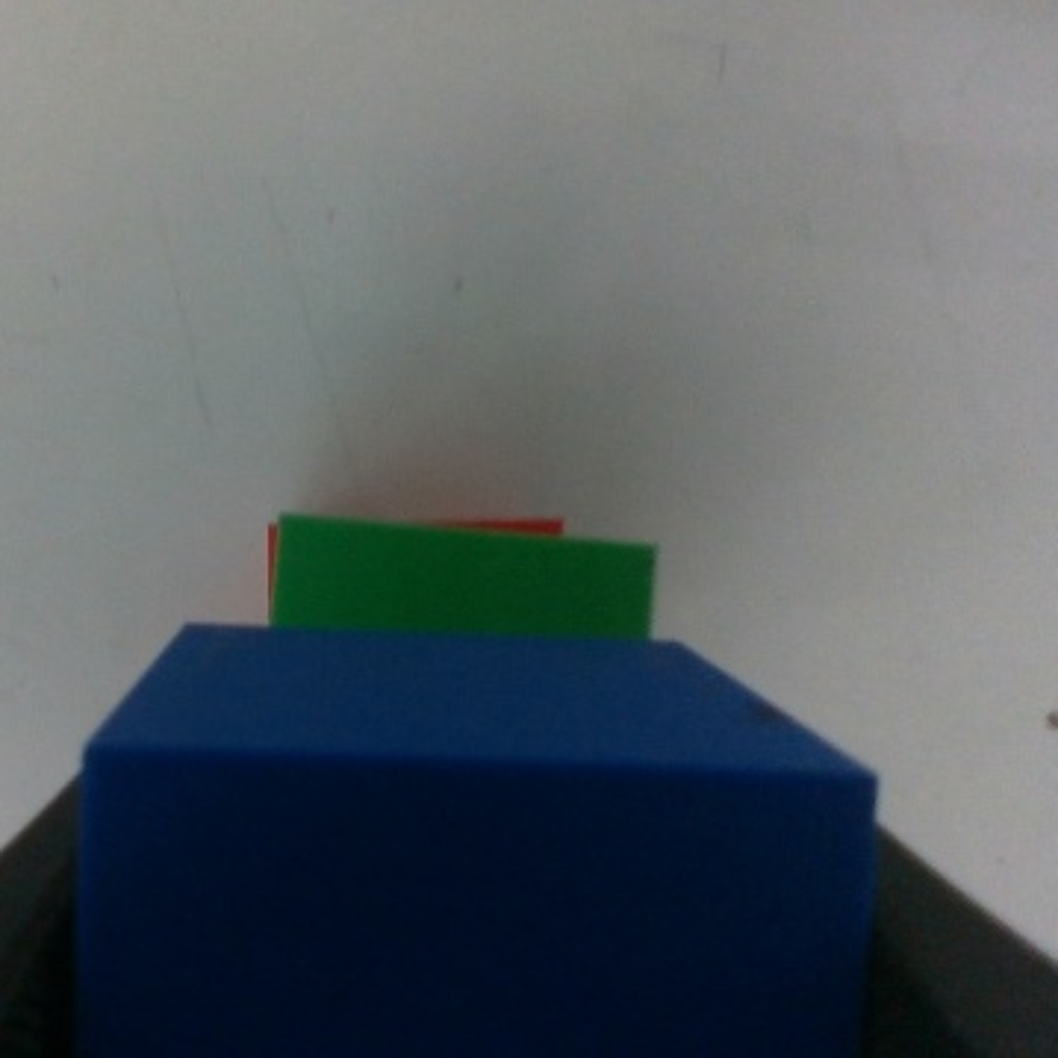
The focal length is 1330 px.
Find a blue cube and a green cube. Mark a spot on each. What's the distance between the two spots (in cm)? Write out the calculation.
Blue cube: at (475, 856), depth ~ 9.4 cm
Green cube: at (461, 576), depth ~ 17.8 cm
Offset across the image ~ 1.8 cm
Depth offset = 17.8 - 9.4 = 8.4 cm
Straight-line distance = sqrt(offset across the image**2 + depth offset**2) = sqrt(1.8**2 + 8.4**2) = 8.6 cm
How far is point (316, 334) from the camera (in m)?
0.272
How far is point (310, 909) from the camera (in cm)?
9.3
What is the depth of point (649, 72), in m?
0.283
